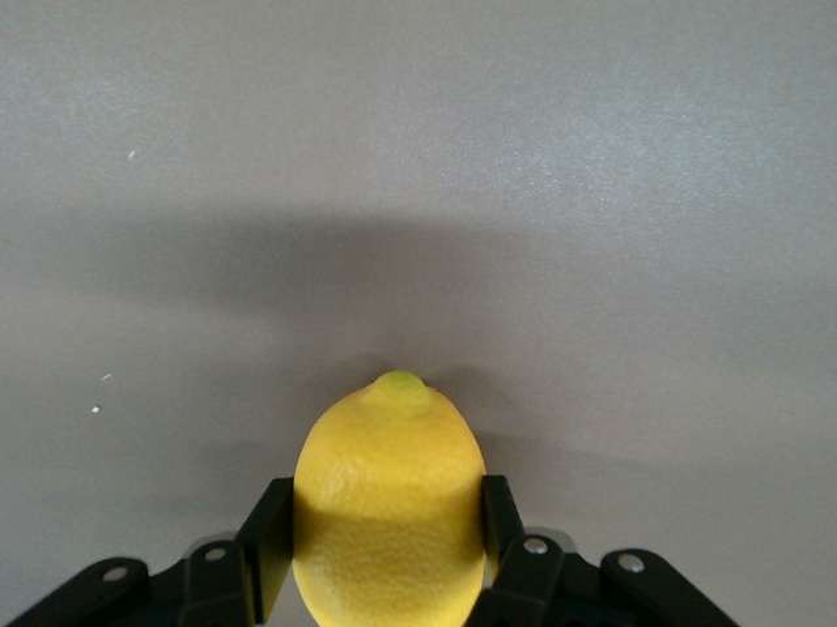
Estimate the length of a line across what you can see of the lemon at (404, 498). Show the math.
True span ≈ 5.1 cm
Edge pixels: (294, 498), (479, 498)
Span in pixels = 479 - 294 = 185 px
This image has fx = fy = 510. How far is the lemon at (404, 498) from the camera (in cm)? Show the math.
Depth = focal length * true span / span in pixels = 510 * 5.1 / 185 = 14.1 cm
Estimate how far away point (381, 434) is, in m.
0.139
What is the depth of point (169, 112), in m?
0.171
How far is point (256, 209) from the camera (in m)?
0.175
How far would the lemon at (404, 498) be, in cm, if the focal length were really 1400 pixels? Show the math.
Depth = focal length * true span / span in pixels = 1400 * 5.1 / 185 = 38.6 cm
